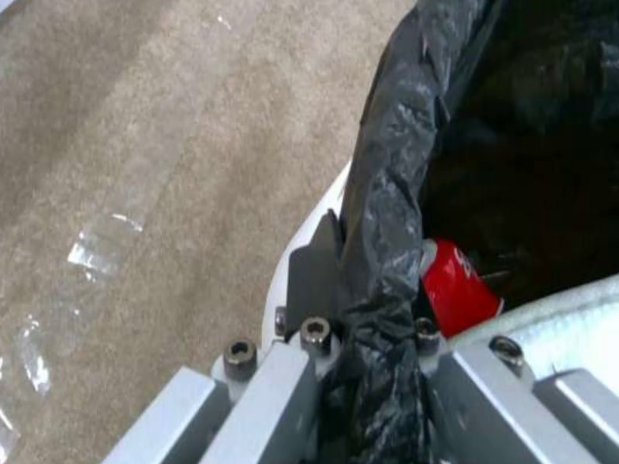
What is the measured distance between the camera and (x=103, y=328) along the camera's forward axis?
0.377 m

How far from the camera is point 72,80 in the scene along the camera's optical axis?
465mm

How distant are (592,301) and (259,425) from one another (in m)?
0.145

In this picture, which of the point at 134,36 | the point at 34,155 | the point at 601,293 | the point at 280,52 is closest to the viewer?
the point at 601,293

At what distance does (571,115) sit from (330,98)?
1.366ft

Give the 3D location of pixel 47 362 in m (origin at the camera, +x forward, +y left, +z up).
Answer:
(0.353, 0.247, -0.093)

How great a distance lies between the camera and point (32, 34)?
47.2 cm

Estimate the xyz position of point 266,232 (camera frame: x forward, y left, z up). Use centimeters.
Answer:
(46.7, 5.4, 0.0)

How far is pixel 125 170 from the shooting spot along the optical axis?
443 millimetres

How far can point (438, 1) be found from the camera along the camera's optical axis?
121 millimetres

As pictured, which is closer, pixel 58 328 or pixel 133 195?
pixel 58 328

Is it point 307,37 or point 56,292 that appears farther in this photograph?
point 307,37

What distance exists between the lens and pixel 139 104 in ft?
1.573

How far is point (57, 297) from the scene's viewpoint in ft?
1.230

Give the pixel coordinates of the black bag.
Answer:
(391, 194)

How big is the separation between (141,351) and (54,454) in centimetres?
9.4

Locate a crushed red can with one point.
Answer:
(456, 288)

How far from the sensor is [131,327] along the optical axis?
0.385 meters

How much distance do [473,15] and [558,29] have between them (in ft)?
0.261
